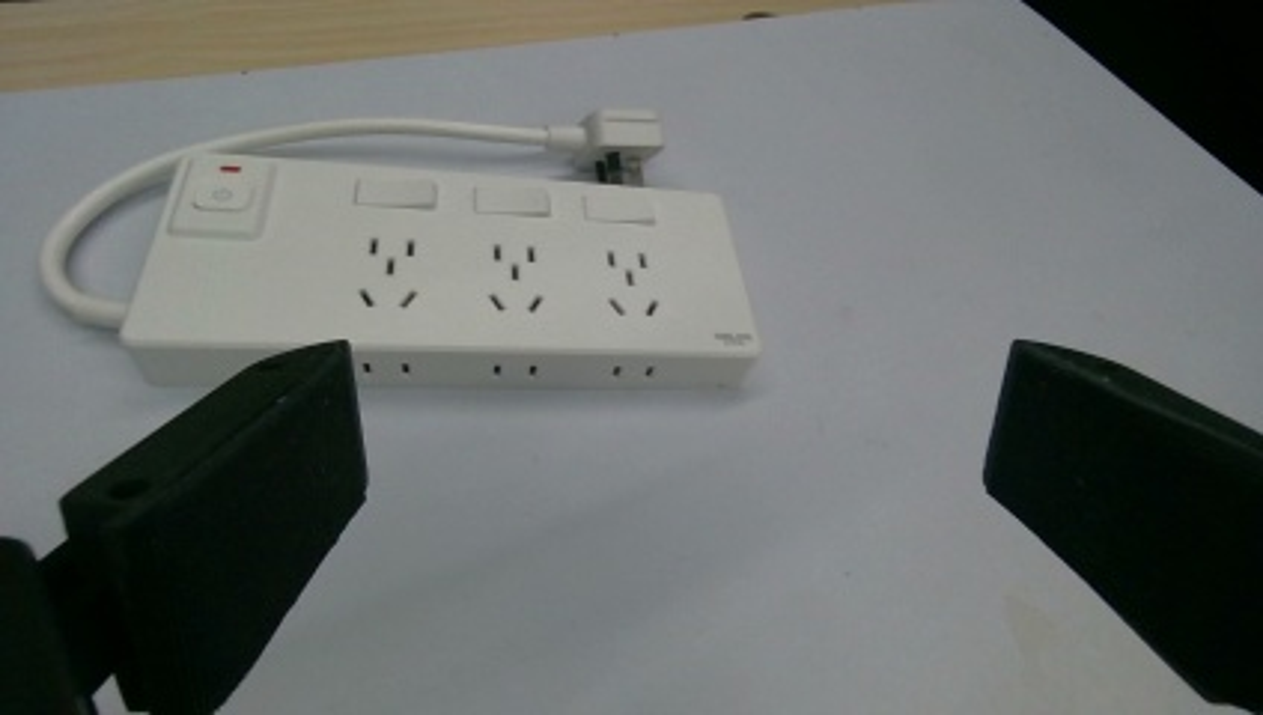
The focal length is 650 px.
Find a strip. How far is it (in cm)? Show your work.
Pixel: (448, 293)
Edge pixels: (43, 248), (734, 248)
Apparent size = 734 - 43 = 691 px
Real size ≈ 25.0 cm
Distance = focal length × real size / apparent size = 650 × 25.0 / 691 = 23.5 cm
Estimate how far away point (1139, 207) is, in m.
0.413
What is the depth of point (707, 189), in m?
0.322
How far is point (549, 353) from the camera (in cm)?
22.6
